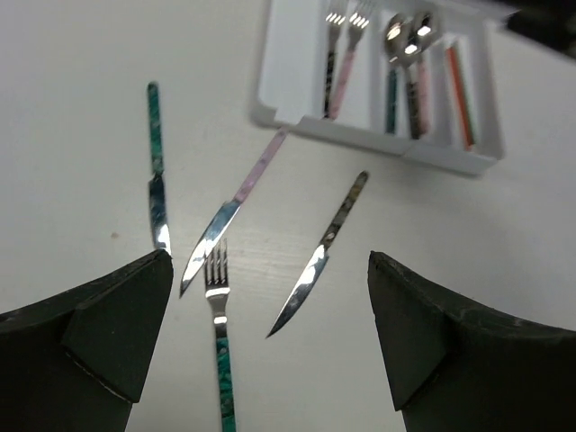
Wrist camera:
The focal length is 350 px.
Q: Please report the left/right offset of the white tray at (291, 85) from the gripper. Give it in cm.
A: right: 1.6cm
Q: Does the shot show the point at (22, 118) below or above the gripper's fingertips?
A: above
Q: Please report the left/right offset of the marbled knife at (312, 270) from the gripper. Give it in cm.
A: right: 4.0cm
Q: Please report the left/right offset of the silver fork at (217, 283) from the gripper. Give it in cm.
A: left: 6.2cm
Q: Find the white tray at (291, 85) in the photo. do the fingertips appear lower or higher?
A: lower
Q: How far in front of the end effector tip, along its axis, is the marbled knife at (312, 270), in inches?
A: 5.0in
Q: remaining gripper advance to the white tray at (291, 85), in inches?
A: 13.9in
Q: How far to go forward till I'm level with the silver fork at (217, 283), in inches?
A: 3.9in
